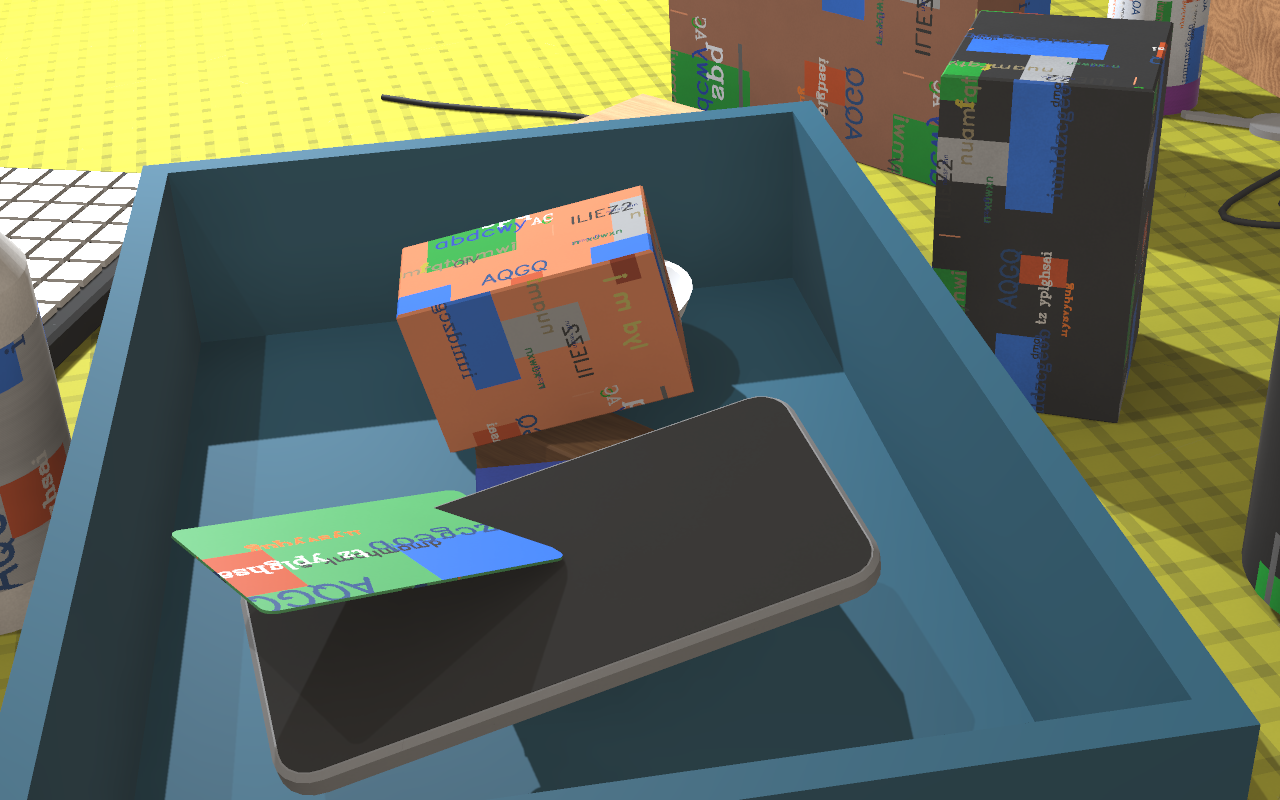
Distance from camera to pixel (692, 751): does it exceed 30 centimetres? True or false?

true

Guess how far the phone at (579, 623) is from the lens.

Seen from the camera, the phone at (579, 623) lies at a depth of 42.7 centimetres.

Does the box at (1052, 196) lie farther from the camera than the card at (355, 551)? True or false?

true

How far away from the viewer does pixel (326, 498) sit?

Along the camera's viewing axis, pixel (326, 498) is 57.0 centimetres out.

Please compute the straight-line distance between the card at (355, 551) and the phone at (579, 623).

The card at (355, 551) and the phone at (579, 623) sit about 6.0 centimetres from each other.

Estimate how far from the lens pixel (323, 0) is.

Relative to the camera, pixel (323, 0) sits at a depth of 108.5 centimetres.

